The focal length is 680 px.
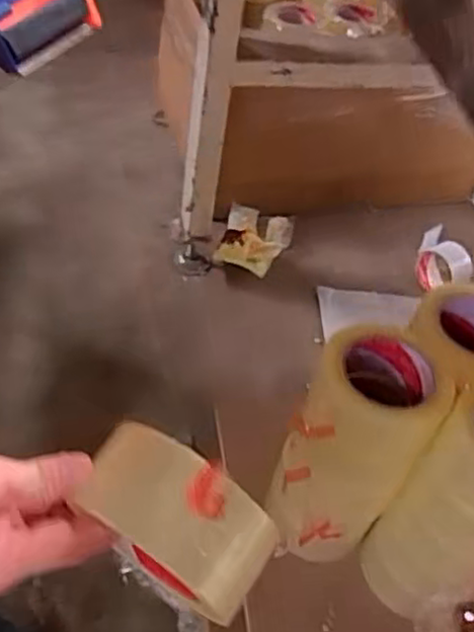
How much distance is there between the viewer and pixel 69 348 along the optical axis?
3.454 feet

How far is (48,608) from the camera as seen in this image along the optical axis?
798 mm

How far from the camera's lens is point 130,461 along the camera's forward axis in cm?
37.2

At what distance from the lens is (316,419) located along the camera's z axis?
59.4 cm

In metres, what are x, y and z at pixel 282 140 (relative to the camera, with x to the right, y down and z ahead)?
(0.072, -0.303, 1.189)

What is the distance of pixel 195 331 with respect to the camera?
3.657ft

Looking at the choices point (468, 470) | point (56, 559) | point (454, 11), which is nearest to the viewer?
point (454, 11)

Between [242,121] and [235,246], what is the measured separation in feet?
0.699

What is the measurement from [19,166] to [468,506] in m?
1.047

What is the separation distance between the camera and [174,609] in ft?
2.585

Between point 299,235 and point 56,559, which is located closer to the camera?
point 56,559

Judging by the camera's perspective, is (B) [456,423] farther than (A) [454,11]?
Yes

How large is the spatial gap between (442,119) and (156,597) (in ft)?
3.249

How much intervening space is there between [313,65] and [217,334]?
0.437 metres

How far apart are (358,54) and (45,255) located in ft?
1.993

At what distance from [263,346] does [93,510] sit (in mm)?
781

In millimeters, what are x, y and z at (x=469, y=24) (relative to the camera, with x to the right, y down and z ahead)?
(90, -115, 281)

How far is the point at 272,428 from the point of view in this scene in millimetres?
1047

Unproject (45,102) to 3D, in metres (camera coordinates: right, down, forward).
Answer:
(-0.414, -0.457, 1.416)

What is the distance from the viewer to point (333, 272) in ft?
3.970

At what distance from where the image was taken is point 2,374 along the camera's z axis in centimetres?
100.9

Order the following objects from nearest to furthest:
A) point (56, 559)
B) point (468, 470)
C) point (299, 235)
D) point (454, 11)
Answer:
point (454, 11)
point (56, 559)
point (468, 470)
point (299, 235)

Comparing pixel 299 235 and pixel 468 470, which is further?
pixel 299 235
